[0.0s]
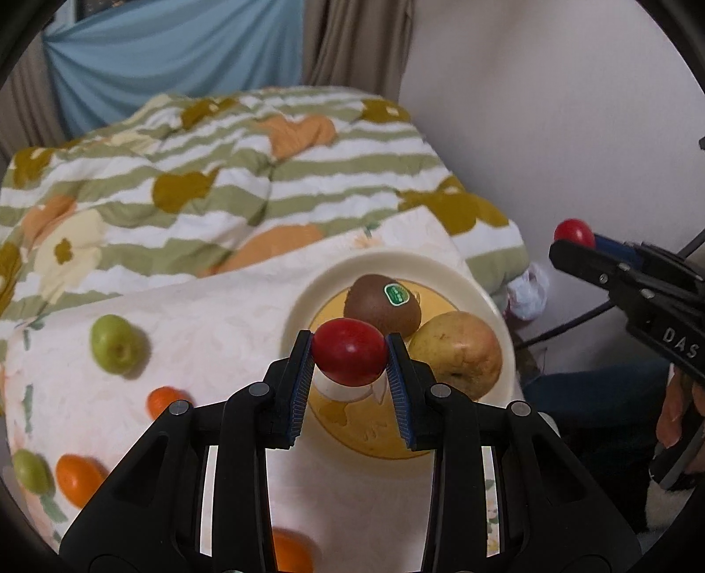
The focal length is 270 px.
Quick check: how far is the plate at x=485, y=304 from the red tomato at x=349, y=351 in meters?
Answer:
About 0.178 m.
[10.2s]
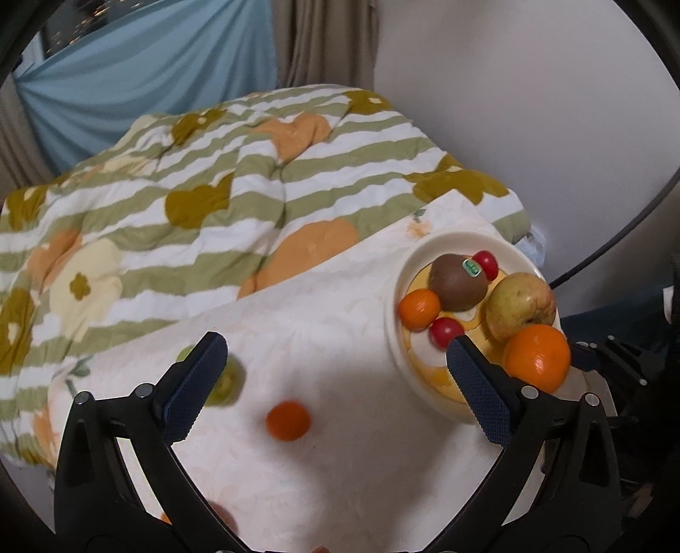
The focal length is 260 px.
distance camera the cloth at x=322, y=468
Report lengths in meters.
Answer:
About 0.164 m.
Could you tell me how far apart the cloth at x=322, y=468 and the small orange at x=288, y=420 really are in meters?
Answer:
About 0.060 m.
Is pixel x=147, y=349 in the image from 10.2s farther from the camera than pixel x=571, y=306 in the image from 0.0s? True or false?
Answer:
False.
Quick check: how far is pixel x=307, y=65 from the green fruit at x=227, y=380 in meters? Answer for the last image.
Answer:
About 1.272 m.
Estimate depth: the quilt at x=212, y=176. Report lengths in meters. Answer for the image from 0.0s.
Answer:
About 0.547 m.
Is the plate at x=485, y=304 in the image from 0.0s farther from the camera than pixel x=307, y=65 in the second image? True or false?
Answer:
False.
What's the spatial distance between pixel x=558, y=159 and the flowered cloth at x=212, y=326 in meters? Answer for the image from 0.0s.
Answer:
About 0.763 m.
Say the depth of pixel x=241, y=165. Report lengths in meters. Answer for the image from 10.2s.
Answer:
About 0.554 m.
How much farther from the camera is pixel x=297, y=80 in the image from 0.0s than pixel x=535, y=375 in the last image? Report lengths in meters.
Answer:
0.973 m.
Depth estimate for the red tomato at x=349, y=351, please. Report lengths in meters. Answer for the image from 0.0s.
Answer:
About 0.099 m.
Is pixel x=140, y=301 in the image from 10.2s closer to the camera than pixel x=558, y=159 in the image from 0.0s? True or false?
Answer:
True.
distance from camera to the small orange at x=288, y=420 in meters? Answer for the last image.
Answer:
About 0.162 m.
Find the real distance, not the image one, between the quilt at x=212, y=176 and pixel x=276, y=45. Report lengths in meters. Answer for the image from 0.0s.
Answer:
About 0.908 m.
